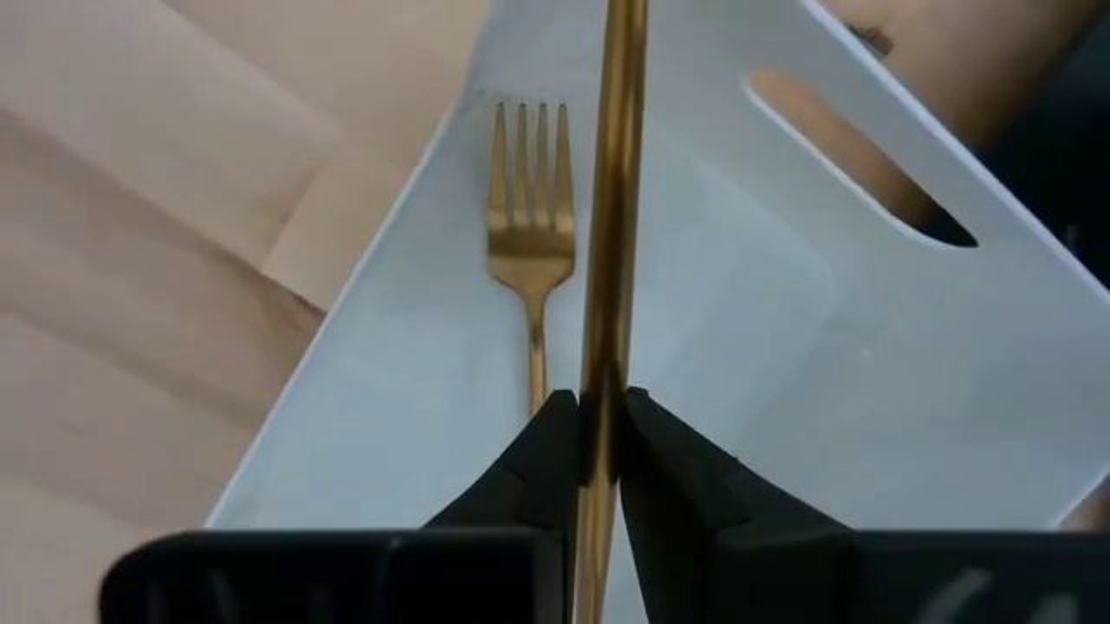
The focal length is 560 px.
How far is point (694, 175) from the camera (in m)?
0.16
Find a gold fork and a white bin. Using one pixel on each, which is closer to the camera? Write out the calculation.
Gold fork: pixel (529, 226), depth ≈ 14.9 cm
White bin: pixel (885, 357), depth ≈ 18.7 cm
Compare the depths: 14.9 < 18.7
Closer to the camera: gold fork
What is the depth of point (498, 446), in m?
0.18
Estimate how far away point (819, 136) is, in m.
0.16
